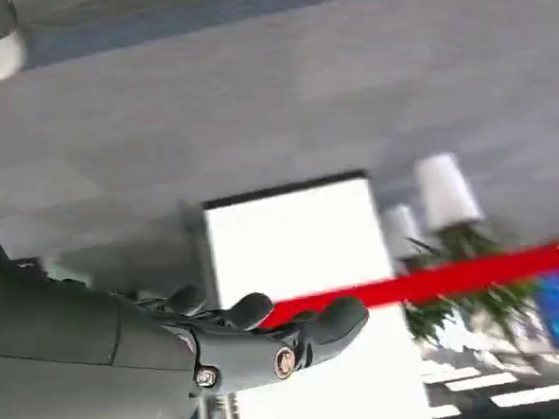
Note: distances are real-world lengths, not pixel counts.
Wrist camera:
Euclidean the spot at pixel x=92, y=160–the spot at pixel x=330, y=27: 106.4 cm
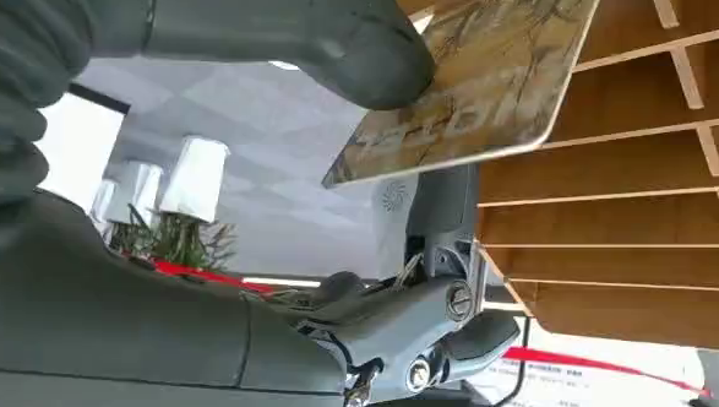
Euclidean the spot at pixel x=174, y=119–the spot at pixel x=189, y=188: 38.0 cm
